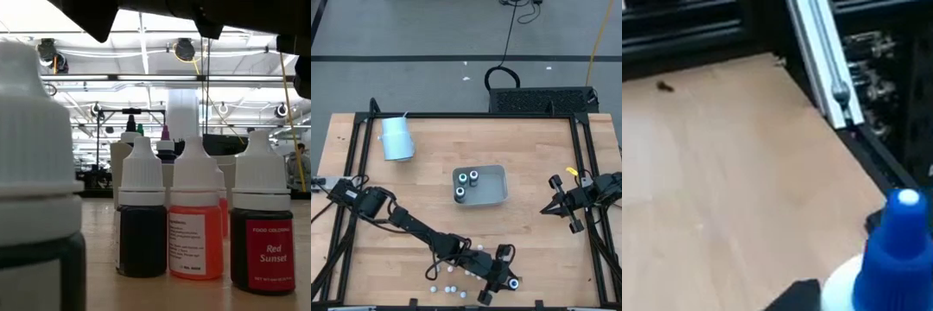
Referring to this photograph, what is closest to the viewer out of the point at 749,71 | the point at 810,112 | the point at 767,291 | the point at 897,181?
the point at 767,291

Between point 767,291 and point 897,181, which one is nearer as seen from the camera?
point 767,291

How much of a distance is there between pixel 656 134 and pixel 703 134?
0.028m

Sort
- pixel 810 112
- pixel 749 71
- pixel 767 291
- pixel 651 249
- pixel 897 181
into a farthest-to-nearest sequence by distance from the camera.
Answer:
pixel 749 71, pixel 810 112, pixel 897 181, pixel 651 249, pixel 767 291

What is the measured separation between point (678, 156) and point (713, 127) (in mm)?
31

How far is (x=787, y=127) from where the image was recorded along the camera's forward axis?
304 mm

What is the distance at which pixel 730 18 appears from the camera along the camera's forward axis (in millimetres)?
400

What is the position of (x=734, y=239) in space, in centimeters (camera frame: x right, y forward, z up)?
(-1.9, 23.5, -3.8)

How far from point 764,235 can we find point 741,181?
0.136ft

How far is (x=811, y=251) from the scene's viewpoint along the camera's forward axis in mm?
224

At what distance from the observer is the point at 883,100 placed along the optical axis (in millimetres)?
447

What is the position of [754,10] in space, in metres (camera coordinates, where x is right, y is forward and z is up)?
(-0.014, 0.363, 0.098)

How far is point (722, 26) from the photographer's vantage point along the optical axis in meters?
0.380

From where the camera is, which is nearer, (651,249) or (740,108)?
(651,249)

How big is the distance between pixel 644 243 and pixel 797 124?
115 mm

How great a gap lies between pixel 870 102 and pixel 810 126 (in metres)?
0.160

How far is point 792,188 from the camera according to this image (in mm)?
259

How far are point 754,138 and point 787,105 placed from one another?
39 mm

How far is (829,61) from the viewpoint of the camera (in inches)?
12.12

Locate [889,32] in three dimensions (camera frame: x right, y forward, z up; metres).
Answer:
(0.089, 0.407, 0.096)

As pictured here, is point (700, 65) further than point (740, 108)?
Yes

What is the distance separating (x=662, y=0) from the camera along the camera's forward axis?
429 millimetres

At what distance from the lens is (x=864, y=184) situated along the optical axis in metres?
0.257
